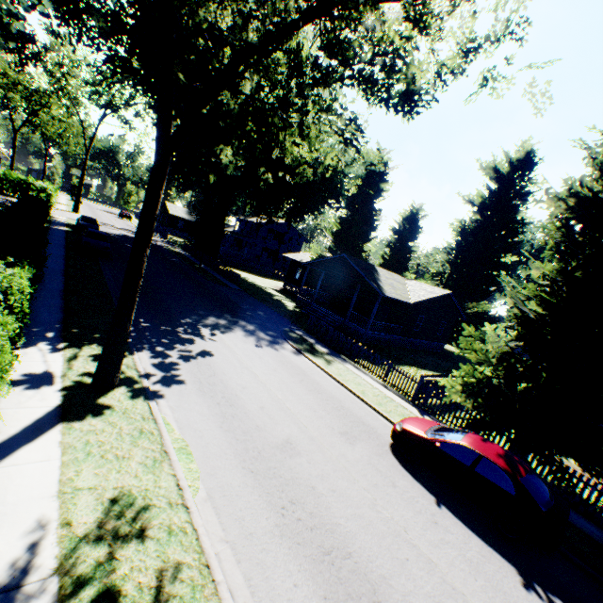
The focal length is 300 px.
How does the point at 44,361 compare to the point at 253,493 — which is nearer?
the point at 253,493

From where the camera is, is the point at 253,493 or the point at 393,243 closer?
the point at 253,493

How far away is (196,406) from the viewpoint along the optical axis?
909 cm

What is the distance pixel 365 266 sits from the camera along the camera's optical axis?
28.5m

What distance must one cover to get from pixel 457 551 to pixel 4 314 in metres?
11.6

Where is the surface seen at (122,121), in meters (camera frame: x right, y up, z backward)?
(-24.93, 25.19, -42.09)

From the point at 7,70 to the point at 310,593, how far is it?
75484 millimetres

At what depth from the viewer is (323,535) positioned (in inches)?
246

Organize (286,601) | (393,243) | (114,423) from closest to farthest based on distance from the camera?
(286,601)
(114,423)
(393,243)

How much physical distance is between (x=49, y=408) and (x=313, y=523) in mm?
6504

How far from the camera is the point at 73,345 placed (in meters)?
9.87

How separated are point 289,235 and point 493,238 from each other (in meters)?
33.7

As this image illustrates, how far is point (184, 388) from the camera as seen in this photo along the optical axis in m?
9.80

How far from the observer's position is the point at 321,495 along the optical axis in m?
7.32

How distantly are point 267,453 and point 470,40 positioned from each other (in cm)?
1041

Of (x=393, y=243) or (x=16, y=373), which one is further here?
(x=393, y=243)

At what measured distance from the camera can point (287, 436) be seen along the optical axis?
9.15 metres

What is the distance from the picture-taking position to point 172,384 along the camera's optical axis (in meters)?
9.80

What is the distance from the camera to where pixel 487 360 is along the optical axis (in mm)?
12492

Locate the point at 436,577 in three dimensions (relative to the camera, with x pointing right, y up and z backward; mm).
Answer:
(2782, -5670, -6203)

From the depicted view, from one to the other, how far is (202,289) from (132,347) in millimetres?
13853

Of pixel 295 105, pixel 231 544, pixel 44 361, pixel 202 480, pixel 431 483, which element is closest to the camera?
pixel 231 544

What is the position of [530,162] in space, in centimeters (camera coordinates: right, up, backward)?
(2523, 1528, -3316)
